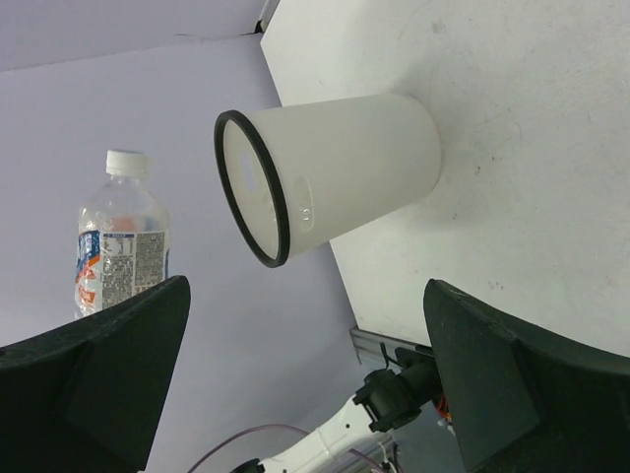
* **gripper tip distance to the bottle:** 21 centimeters
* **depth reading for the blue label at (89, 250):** 30 centimeters
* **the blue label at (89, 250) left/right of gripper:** Left
